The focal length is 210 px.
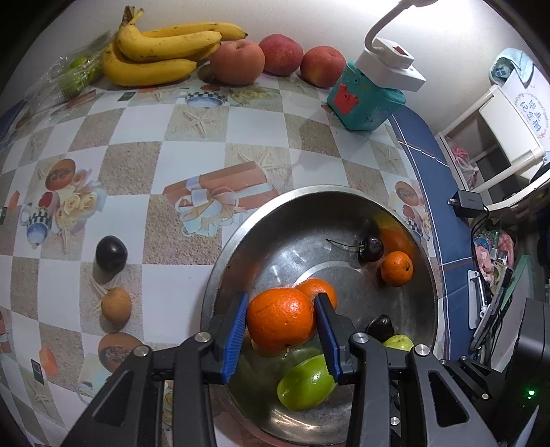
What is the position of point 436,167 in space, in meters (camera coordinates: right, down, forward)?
(0.330, -0.157, 0.332)

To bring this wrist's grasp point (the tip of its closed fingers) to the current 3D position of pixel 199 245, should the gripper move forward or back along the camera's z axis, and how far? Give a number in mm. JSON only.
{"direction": "forward", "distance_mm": 31}

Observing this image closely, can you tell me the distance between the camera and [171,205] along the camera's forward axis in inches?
6.38

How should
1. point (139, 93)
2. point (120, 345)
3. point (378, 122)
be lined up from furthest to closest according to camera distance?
point (378, 122), point (139, 93), point (120, 345)

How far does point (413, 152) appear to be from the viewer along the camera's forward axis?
310mm

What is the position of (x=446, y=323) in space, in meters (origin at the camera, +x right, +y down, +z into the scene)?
(0.252, 0.122, 0.224)

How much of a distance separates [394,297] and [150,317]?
237mm

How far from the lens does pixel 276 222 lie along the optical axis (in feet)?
0.53

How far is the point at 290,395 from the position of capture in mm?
122

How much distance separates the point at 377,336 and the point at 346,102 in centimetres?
28.6

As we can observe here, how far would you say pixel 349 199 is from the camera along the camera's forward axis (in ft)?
0.60

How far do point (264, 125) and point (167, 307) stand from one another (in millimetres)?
209

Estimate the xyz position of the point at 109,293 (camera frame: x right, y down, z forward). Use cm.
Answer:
(-11.9, 3.6, 11.1)

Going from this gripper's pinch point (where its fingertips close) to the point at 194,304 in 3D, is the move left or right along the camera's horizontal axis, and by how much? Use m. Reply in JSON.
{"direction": "left", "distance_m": 0.064}

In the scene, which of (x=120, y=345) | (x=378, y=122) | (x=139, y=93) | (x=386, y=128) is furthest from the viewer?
(x=386, y=128)

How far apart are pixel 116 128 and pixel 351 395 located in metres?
0.38

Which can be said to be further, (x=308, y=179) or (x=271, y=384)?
(x=308, y=179)

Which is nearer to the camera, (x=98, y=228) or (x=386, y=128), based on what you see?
(x=98, y=228)

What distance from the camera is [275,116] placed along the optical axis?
0.732ft

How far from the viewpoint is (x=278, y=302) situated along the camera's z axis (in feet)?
0.33

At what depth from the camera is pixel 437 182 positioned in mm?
314

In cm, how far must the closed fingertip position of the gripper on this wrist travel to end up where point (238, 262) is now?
3.6

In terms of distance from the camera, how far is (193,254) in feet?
0.52

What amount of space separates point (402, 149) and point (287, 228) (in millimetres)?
281

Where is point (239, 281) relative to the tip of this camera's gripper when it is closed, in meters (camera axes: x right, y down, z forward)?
(-0.027, -0.006, 0.017)

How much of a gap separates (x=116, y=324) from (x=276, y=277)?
0.464 ft

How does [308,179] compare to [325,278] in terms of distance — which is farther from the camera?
[308,179]
